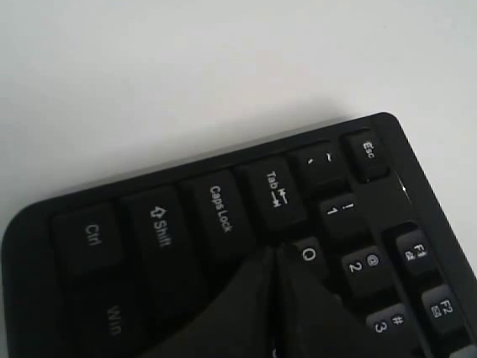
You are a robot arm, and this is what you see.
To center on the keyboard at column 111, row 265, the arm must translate left.
